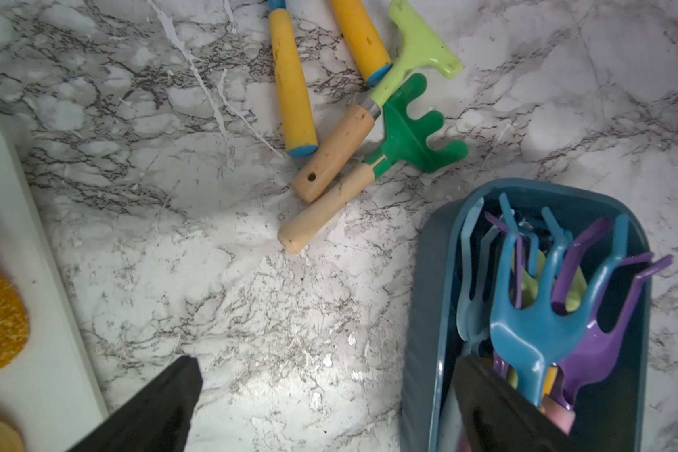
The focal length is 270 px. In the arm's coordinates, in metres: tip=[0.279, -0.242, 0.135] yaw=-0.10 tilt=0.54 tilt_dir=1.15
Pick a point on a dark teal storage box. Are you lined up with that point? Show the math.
Dark teal storage box: pixel (609, 409)
Where the gripper would land: (293, 287)
Offset right in the image ≈ 0.229 m
Offset up in the image ≈ -0.084 m
Image right, in the arm's axes = (cos(yaw), sin(yaw)) = (cos(-0.10), sin(-0.10)) = (0.995, -0.100)
Image up, in the arm's axes = (-sin(yaw), cos(yaw)) = (0.100, 0.995)
Move = offset right · image right + offset up · image up = 0.229 · (0.995, -0.100) + (-0.084) · (0.100, 0.995) = (0.219, -0.106) m
Target = tip + move = (0.279, -0.242) + (0.219, -0.106) = (0.498, -0.348) m
Length of the move = √(0.219² + (-0.106)²) = 0.243 m
Lined up (within 0.02 m)? 0.243 ≥ 0.02, so no
